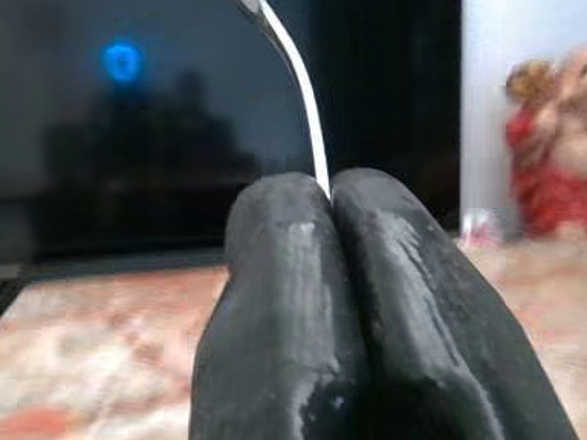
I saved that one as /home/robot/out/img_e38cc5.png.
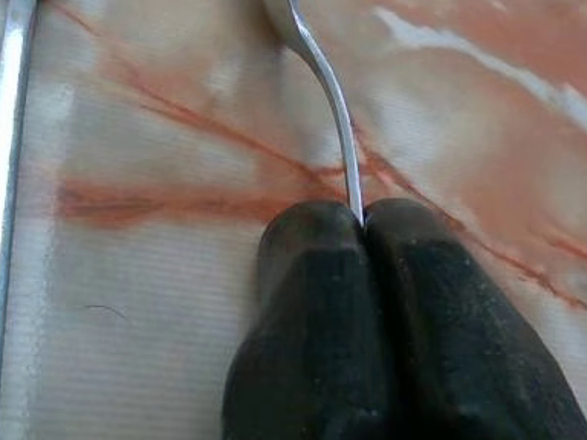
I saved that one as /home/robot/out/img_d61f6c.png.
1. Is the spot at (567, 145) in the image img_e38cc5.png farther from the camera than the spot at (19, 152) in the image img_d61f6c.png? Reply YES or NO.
YES
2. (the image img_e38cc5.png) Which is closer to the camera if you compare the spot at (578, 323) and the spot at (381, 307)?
the spot at (381, 307)
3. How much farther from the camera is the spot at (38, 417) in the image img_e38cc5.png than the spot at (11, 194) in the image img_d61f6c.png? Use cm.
36.0cm
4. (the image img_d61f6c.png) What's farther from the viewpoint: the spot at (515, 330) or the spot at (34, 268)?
the spot at (34, 268)
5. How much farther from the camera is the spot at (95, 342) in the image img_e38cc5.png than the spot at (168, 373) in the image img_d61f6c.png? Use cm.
50.2cm
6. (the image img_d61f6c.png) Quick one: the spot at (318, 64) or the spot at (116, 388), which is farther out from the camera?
the spot at (318, 64)
